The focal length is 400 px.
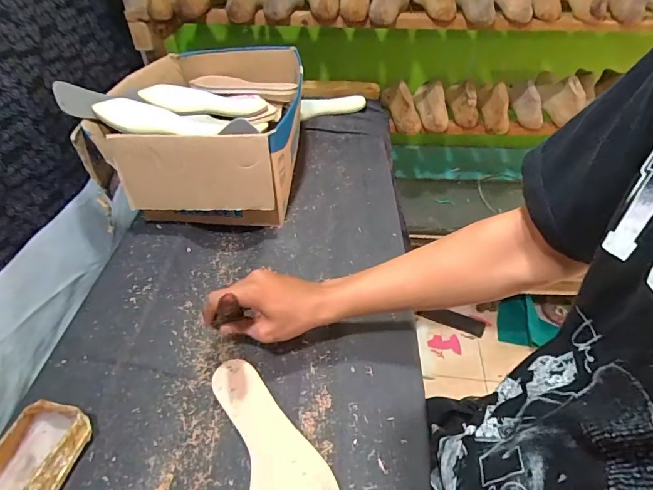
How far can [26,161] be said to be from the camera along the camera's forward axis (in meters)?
0.698

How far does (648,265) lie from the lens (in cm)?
22.2

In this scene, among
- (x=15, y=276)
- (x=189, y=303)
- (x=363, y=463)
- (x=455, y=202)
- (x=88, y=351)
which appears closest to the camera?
(x=363, y=463)

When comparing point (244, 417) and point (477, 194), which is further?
point (477, 194)

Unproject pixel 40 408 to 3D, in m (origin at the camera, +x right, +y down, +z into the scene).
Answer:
(-0.308, 0.176, 0.425)

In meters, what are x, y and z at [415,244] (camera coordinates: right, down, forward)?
(0.243, -0.003, 1.085)

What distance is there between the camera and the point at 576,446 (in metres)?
0.240

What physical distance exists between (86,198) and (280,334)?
24.27 inches

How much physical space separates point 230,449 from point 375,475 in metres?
0.156

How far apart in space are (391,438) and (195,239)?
45.0 centimetres

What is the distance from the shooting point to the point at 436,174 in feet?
4.179

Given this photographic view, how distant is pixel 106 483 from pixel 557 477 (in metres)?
0.428

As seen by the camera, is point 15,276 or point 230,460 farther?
point 15,276

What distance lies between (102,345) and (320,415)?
0.299m

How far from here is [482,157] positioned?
1.347 metres

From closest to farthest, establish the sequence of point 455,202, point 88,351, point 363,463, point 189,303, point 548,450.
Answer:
point 548,450
point 363,463
point 88,351
point 189,303
point 455,202

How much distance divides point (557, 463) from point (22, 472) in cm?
49.1

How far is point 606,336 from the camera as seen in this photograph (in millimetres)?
254

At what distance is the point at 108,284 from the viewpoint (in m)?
0.595

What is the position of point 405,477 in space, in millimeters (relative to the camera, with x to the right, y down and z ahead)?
(81, 237, 403)

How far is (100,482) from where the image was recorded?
417 millimetres

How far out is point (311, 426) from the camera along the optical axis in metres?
0.444

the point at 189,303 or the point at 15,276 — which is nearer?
the point at 189,303
